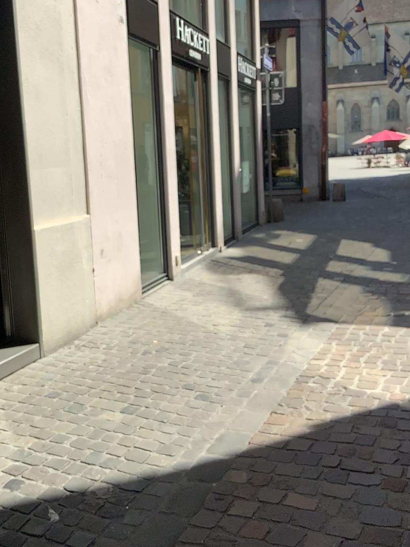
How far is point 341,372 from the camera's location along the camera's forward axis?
3.74 m

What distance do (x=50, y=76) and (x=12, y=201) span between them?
3.23 feet

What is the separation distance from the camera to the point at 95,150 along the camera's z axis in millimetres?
4774

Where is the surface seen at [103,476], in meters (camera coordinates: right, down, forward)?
(-0.43, 0.85, 2.73)

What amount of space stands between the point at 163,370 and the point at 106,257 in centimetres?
137

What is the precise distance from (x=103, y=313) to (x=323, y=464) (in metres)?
2.56

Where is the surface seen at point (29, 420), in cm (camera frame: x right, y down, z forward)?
(-88, 74, 324)

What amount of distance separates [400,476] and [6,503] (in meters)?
1.56

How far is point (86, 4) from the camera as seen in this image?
15.3 feet

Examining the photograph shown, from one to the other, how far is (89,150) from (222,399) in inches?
88.5

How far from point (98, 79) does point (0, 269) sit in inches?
69.1

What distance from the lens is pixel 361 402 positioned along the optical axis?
133 inches

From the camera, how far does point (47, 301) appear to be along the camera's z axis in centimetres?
433

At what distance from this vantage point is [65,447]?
2972 millimetres

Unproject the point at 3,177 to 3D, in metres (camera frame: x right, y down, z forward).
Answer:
(-1.26, -0.60, 3.92)

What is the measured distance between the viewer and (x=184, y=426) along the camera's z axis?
316cm

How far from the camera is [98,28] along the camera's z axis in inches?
190

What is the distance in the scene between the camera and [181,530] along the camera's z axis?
2357 millimetres
